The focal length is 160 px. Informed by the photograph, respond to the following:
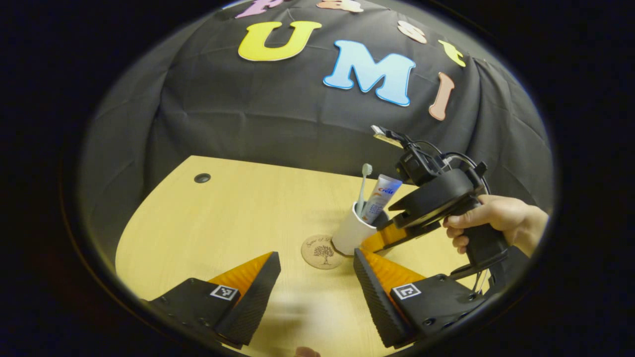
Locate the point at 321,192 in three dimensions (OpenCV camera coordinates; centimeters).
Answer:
(1.4, 3.6, 57.7)

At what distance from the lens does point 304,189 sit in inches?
22.48

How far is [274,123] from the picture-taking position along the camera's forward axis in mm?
657

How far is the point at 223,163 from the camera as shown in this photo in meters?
0.60

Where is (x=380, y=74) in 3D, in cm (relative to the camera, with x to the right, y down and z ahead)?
(30.2, -59.0, 54.1)

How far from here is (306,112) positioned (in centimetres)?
64.5

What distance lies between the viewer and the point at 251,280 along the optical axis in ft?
0.28

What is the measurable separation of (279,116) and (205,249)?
2.105 ft

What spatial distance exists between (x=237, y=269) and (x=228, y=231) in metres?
0.28

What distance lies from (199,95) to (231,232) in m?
0.74

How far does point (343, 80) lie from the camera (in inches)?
22.30

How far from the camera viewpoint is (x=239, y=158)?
72.8cm

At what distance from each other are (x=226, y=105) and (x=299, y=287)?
81.2cm

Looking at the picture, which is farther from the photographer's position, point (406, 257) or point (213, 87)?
point (213, 87)

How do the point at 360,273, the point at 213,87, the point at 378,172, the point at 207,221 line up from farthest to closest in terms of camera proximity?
the point at 378,172
the point at 213,87
the point at 207,221
the point at 360,273

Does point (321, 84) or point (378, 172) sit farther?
point (378, 172)

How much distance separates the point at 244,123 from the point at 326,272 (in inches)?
28.62

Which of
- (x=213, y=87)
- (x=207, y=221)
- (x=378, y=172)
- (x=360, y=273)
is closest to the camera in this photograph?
(x=360, y=273)

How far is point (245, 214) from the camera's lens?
0.39m

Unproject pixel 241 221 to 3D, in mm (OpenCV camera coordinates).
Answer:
(-195, 113, 366)

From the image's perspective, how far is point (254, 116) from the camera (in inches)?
24.52

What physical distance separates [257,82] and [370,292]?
800 millimetres

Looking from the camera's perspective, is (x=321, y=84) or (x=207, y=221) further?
(x=321, y=84)
